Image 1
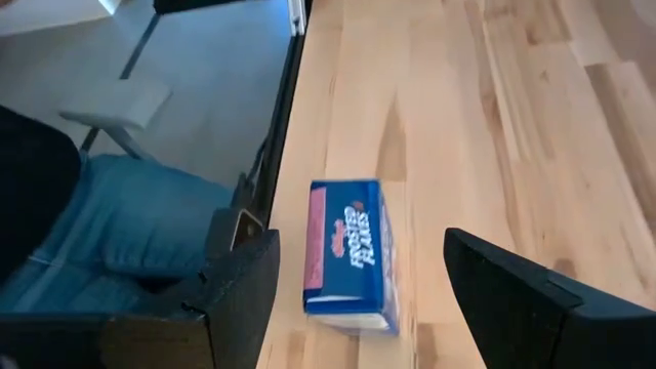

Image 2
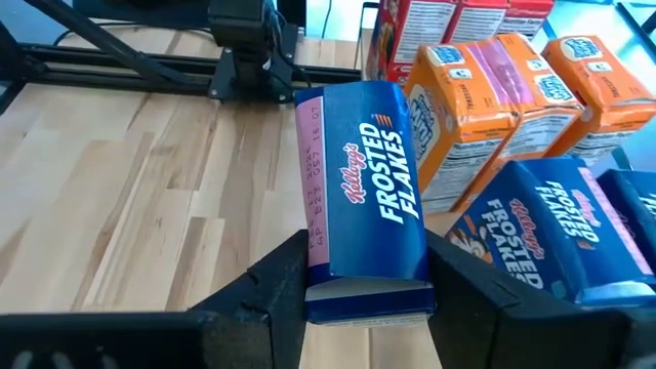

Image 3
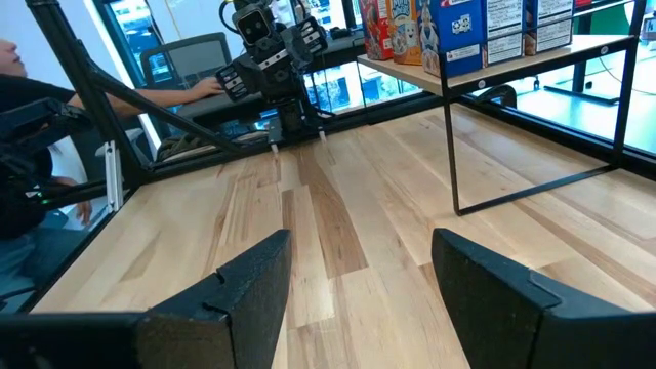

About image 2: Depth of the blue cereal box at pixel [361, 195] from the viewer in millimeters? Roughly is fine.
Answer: 89 mm.
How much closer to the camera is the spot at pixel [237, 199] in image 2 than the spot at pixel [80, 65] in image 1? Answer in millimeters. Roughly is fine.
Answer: 1613 mm.
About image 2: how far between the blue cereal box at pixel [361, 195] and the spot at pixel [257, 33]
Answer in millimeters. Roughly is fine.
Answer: 418 mm.
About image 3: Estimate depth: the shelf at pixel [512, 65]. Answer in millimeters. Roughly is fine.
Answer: 327 mm.
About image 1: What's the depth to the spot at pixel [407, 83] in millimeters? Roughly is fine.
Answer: 383 mm.
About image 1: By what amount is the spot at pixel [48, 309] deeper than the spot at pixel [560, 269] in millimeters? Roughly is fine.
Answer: 230 mm.
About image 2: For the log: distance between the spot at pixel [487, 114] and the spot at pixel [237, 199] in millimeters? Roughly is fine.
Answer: 345 mm.
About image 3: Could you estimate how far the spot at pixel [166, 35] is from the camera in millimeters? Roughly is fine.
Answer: 3022 mm.
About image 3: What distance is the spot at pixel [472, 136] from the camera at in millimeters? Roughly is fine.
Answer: 565 mm.
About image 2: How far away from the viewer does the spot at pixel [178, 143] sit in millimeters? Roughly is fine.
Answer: 492 mm.
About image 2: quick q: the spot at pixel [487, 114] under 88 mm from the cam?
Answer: No.
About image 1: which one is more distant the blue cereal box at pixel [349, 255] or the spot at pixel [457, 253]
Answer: The blue cereal box at pixel [349, 255].
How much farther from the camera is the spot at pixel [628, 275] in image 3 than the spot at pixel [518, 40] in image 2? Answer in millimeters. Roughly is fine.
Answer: 41 mm.
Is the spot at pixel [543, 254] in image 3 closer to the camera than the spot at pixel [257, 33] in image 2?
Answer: Yes.
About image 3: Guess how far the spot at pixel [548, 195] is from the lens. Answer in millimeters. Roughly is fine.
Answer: 377 mm.
